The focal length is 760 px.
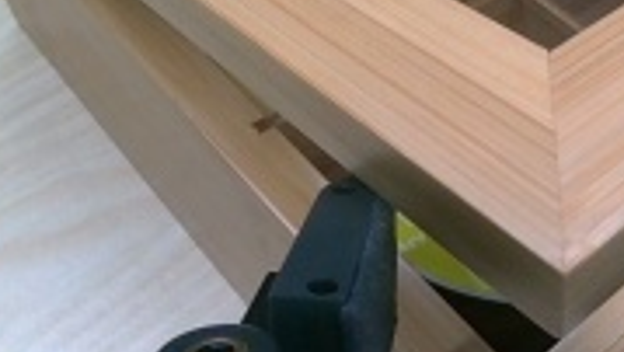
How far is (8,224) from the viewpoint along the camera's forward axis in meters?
0.232

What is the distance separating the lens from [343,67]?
92 millimetres

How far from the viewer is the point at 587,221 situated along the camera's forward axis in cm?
7.1

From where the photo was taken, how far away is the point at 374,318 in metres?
0.083

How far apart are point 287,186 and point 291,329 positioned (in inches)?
2.19

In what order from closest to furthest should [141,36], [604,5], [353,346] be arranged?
[353,346] → [141,36] → [604,5]

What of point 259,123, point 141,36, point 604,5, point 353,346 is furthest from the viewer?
point 604,5

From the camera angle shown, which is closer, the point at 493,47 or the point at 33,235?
the point at 493,47

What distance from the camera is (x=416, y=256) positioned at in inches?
4.94

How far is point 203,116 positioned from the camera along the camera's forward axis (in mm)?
149

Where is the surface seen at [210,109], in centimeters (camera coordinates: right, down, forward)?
(-1.8, -1.2, 14.9)

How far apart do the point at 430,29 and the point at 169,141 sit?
0.100 m

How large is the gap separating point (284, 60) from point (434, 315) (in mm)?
51

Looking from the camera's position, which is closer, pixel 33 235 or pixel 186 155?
pixel 186 155

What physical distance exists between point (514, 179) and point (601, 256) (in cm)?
1.2

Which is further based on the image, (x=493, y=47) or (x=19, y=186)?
(x=19, y=186)

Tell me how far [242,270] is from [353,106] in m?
0.107

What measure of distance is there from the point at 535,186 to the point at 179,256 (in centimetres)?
15.9

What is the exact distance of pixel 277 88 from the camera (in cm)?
10.3

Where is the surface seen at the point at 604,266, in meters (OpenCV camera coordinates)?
(0.030, 0.009, 0.073)

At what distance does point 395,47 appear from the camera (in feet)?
0.301

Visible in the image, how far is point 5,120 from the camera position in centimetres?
25.7

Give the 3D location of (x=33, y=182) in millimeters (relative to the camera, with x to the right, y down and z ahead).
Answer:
(-79, 2, 240)
